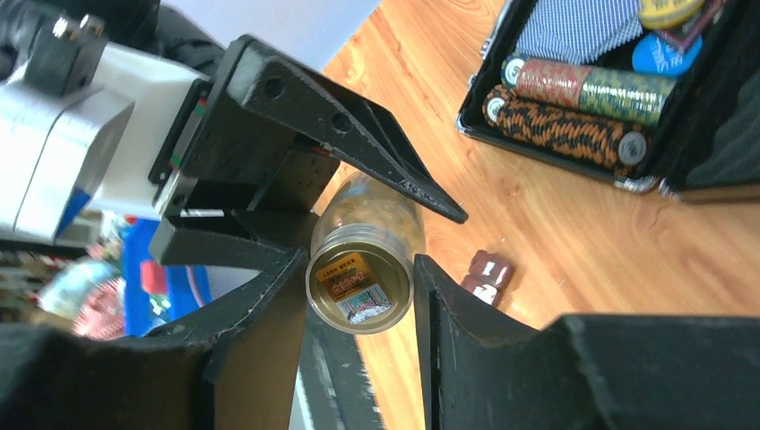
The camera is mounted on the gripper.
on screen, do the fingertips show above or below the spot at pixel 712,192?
Below.
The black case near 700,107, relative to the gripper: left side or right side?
Right.
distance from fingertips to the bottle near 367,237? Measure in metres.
0.017 m.
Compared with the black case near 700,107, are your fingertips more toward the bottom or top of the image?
Bottom.
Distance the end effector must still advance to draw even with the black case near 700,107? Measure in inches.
6.6 in.
